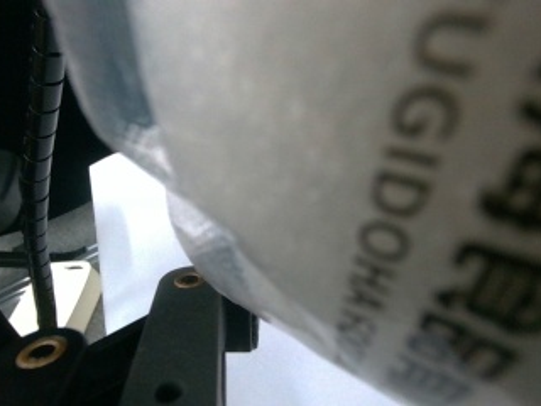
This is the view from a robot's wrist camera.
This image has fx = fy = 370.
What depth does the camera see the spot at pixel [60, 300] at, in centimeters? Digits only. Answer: 108
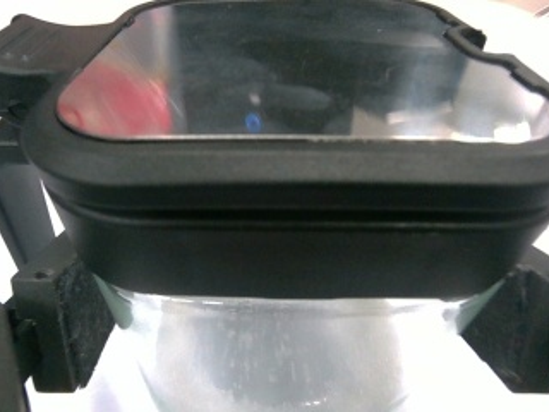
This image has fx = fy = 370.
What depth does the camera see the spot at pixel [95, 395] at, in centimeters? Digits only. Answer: 13
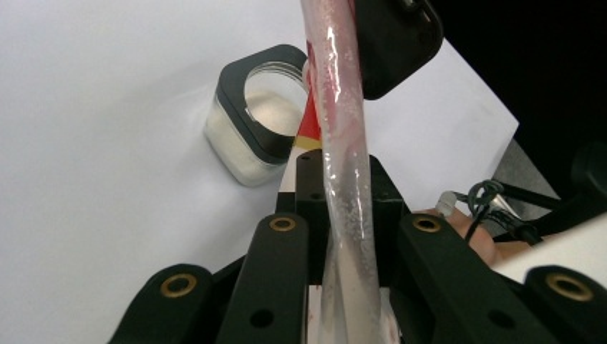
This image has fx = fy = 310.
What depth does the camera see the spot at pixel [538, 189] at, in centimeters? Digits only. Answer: 144
